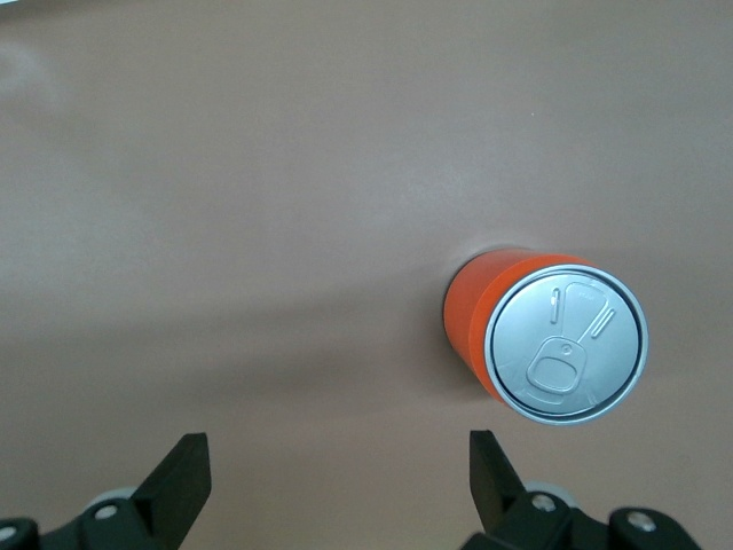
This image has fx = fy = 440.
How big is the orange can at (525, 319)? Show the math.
Physical size ≈ 24.1 cm
Opposite edges: (455, 278), (634, 384)
Apparent size = √((634 - 455)² + (384 - 278)²) = 208 px
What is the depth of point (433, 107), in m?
0.63
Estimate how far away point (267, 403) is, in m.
0.67
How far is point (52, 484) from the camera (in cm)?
68.3
